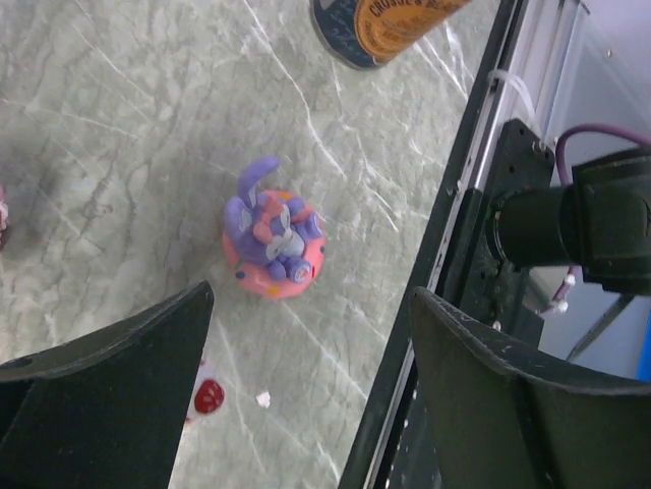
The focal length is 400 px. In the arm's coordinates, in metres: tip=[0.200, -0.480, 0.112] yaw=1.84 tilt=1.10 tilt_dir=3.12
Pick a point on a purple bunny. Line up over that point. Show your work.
Purple bunny: pixel (270, 229)
Spot straight below the gripper: (235, 296)
Offset right in the picture ~ -0.001 m
Offset up in the picture ~ 0.030 m
Picture right, in the arm's axes = (cos(yaw), sin(yaw)) = (cos(1.84), sin(1.84)) = (-0.266, 0.964)
Picture up, in the arm's axes = (-sin(yaw), cos(yaw)) = (-0.964, -0.266)
Move = offset right * picture right + offset up * picture up = -0.001 * (-0.266, 0.964) + 0.030 * (-0.964, -0.266) = (-0.029, -0.009) m
New position = tip + move = (0.200, -0.480) + (-0.029, -0.009) = (0.171, -0.489) m
Distance to move = sqrt((-0.029)**2 + (-0.009)**2) = 0.030 m
Already lined up (within 0.02 m)? 0.030 >= 0.02, so no
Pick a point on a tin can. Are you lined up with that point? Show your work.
Tin can: pixel (364, 33)
Spot straight below the gripper: (235, 296)
Offset right in the picture ~ 0.061 m
Offset up in the picture ~ 0.162 m
Picture right, in the arm's axes = (cos(yaw), sin(yaw)) = (cos(1.84), sin(1.84)) = (-0.266, 0.964)
Picture up, in the arm's axes = (-sin(yaw), cos(yaw)) = (-0.964, -0.266)
Move = offset right * picture right + offset up * picture up = 0.061 * (-0.266, 0.964) + 0.162 * (-0.964, -0.266) = (-0.172, 0.016) m
New position = tip + move = (0.200, -0.480) + (-0.172, 0.016) = (0.028, -0.464) m
Distance to move = sqrt((-0.172)**2 + 0.016**2) = 0.173 m
Lined up (within 0.02 m)? 0.173 >= 0.02, so no
